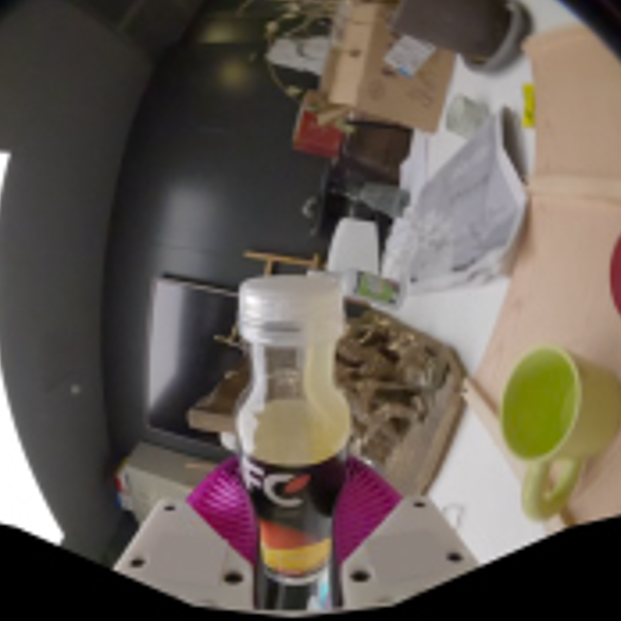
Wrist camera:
[request] Point to a bottle.
[reply] (290, 437)
[request] Need to know how much deeper the spot at pixel (187, 137) is than the spot at pixel (190, 419).
[reply] Roughly 5ft.
[request] From the camera's point of view, is the spot at pixel (108, 187) more than 4ft away?
[reply] Yep.
[request] Give the pixel coordinates of the green cup.
[reply] (544, 405)
